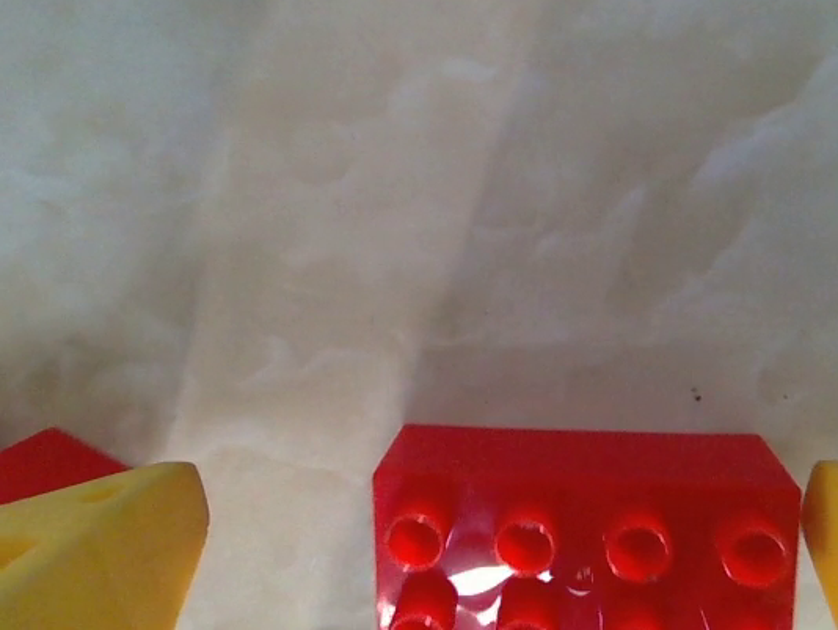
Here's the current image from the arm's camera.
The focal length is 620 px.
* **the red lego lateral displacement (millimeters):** right: 11
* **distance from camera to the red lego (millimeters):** 92
